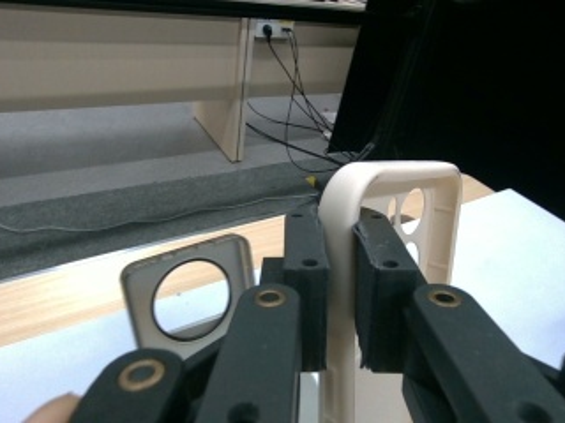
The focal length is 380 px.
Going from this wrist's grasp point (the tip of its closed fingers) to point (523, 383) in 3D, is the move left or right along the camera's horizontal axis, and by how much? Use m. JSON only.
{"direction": "right", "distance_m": 0.017}

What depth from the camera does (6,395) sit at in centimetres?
29.5

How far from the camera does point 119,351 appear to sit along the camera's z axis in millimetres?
330

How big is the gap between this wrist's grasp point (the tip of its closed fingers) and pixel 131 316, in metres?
0.15

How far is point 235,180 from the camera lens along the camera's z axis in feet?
5.84

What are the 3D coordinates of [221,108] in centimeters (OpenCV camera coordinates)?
(-29.1, -49.8, 186.4)

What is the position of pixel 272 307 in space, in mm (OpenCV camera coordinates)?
(-2, 17, 68)

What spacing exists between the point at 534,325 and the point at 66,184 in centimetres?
168.6

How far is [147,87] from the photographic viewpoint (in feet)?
4.96

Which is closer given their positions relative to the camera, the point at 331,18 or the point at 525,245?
the point at 525,245

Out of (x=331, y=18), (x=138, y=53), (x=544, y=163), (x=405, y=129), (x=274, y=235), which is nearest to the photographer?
(x=274, y=235)

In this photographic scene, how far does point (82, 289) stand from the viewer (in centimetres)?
40.2

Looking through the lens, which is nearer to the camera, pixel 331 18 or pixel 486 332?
pixel 486 332

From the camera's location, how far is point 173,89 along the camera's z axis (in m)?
1.56

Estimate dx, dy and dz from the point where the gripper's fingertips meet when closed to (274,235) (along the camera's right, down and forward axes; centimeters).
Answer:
(-2.5, 2.4, 39.8)

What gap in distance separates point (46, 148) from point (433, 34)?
170.5 cm

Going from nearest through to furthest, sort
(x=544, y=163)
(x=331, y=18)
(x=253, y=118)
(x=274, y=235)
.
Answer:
(x=274, y=235), (x=544, y=163), (x=331, y=18), (x=253, y=118)

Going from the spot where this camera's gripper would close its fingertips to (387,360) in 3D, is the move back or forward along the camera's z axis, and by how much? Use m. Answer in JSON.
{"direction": "back", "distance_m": 0.032}

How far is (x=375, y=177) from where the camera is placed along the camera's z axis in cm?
10.7

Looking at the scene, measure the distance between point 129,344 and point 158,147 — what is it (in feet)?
5.64

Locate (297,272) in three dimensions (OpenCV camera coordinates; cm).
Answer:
(0.3, 1.2, 7.8)

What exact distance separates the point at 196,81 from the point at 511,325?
1473mm

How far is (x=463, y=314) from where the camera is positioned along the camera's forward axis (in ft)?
0.21

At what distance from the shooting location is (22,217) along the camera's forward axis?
1418 millimetres

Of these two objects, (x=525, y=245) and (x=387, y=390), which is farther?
(x=525, y=245)

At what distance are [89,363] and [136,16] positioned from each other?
1342 millimetres

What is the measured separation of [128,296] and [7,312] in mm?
242
